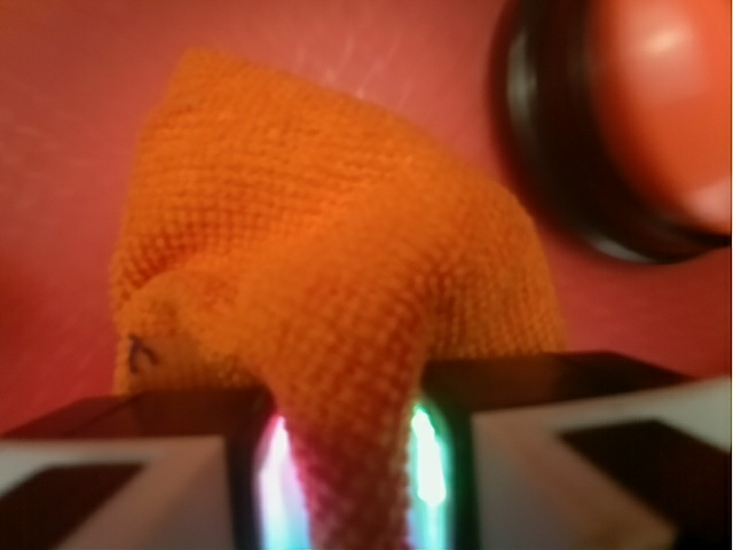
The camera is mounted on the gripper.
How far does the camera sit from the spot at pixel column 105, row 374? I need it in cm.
9.4 cm
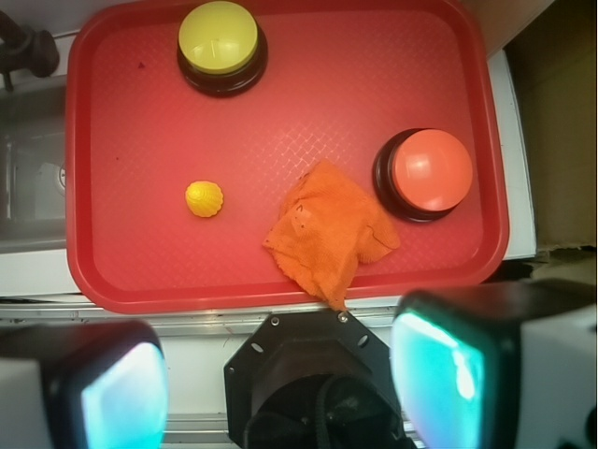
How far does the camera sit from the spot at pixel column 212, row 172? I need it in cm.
29.2 cm
